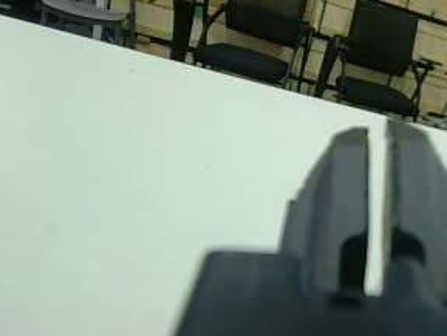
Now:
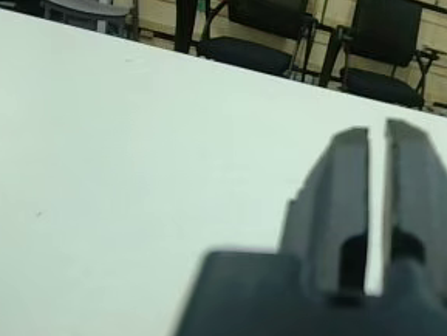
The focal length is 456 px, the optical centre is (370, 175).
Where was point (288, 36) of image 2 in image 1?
[285, 44]
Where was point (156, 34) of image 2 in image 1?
[153, 40]
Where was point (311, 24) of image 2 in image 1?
[308, 32]
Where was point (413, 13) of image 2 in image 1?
[410, 23]
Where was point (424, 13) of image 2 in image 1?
[420, 24]
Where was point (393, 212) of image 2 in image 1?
on the gripper
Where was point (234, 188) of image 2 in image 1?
[231, 197]
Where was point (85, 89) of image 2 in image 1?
[83, 95]
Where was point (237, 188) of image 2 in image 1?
[234, 197]
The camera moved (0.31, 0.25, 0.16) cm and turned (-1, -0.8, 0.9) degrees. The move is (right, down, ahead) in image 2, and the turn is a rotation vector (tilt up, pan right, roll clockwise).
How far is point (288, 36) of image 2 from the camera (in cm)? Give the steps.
In image 1: (285, 44)
Lens distortion: small
Corrected for the turn = (285, 44) rotated by (1, 0.8, -0.9) degrees = (289, 37)
Shift in x = 289 - 288 = 1 px, too small to triangulate
Depth by eye ≈ 277.6 cm
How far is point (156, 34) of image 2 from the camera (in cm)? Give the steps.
In image 1: (153, 40)
Lens distortion: small
Corrected for the turn = (153, 40) rotated by (1, 0.8, -0.9) degrees = (157, 36)
Shift in y = 36 - 34 = 2 px, too small to triangulate
Depth by eye ≈ 285.5 cm
